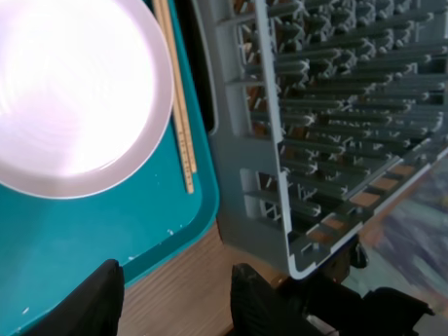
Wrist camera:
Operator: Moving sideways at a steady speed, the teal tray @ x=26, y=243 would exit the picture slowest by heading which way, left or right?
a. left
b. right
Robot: b.
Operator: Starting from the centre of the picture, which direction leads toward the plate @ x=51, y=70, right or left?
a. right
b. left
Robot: b.
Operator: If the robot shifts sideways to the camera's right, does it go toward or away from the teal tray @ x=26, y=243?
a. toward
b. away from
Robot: b.
